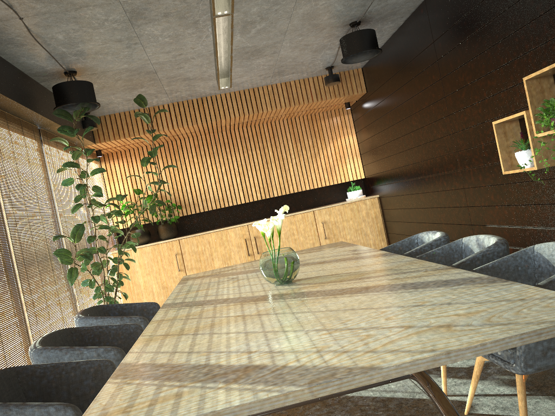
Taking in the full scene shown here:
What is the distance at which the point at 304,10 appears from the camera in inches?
205

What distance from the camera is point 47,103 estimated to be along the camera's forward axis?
19.4 ft

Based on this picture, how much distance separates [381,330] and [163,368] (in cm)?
90

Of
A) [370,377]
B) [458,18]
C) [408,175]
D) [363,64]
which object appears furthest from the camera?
[363,64]

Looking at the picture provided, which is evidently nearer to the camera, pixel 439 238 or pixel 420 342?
pixel 420 342

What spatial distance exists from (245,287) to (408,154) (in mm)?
4347

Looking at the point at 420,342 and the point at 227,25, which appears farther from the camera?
the point at 227,25

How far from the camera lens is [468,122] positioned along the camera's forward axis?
17.3ft

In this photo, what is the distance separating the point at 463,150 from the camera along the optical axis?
549 centimetres

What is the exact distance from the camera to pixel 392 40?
681cm

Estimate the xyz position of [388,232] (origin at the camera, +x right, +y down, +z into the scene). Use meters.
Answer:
(2.02, 0.44, 8.71)

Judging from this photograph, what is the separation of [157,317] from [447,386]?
2.05 m

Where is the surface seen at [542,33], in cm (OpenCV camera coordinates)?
(214, -141, 388)

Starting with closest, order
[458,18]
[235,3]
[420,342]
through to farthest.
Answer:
[420,342]
[235,3]
[458,18]

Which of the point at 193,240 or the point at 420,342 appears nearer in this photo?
the point at 420,342

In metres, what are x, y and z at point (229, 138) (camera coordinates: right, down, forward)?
(-0.92, -1.33, 9.19)

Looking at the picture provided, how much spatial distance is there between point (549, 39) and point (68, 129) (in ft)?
16.5

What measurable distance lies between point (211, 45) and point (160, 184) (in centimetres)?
192

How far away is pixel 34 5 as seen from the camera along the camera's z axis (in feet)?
12.9

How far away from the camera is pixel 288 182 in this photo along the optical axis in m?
9.32

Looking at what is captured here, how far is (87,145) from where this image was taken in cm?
785

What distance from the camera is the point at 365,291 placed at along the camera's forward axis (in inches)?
103

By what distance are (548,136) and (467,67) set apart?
4.77ft
